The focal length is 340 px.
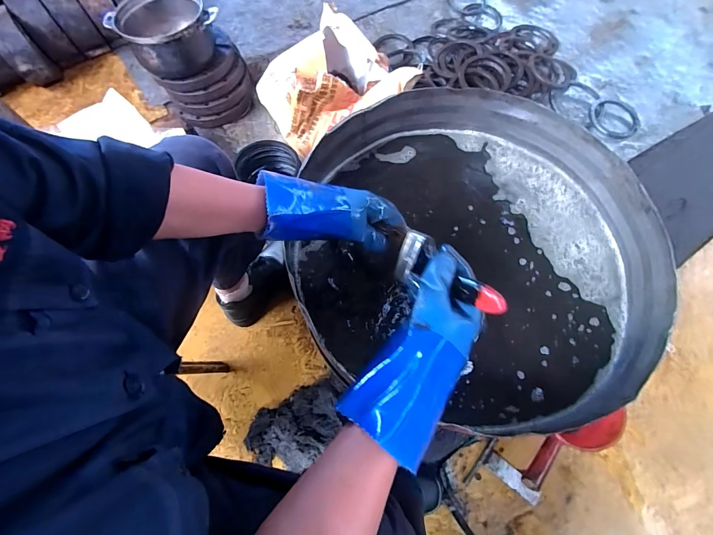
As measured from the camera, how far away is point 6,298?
0.221m

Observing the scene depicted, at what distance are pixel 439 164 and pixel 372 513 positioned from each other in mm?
551

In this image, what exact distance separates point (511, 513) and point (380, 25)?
1.357 meters

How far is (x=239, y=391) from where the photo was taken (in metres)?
0.756

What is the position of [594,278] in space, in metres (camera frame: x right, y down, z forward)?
(0.383, 0.018, 0.545)

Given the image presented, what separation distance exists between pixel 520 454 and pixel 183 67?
1.178m

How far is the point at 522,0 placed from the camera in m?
1.196

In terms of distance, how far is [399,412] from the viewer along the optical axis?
0.295m

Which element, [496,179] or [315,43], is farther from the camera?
[315,43]

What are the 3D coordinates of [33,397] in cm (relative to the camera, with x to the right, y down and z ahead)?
(-19.6, 7.9, 20.6)

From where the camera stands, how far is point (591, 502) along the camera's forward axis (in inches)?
26.66

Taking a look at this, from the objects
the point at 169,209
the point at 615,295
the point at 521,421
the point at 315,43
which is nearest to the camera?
the point at 169,209

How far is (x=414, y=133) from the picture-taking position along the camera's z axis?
651 mm

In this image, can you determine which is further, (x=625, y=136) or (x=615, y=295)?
(x=625, y=136)

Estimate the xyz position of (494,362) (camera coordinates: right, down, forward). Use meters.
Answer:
(0.204, 0.140, 0.502)

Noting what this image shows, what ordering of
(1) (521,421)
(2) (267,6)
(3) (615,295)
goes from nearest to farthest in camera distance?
(1) (521,421) → (3) (615,295) → (2) (267,6)

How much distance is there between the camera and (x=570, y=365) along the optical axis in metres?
0.495

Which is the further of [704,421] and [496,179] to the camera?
[704,421]

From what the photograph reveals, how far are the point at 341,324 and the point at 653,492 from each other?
725mm

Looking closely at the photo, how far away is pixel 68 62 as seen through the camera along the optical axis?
1.049 m

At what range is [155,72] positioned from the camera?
2.749ft

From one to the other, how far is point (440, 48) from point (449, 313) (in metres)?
0.991

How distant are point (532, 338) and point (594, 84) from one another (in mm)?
944
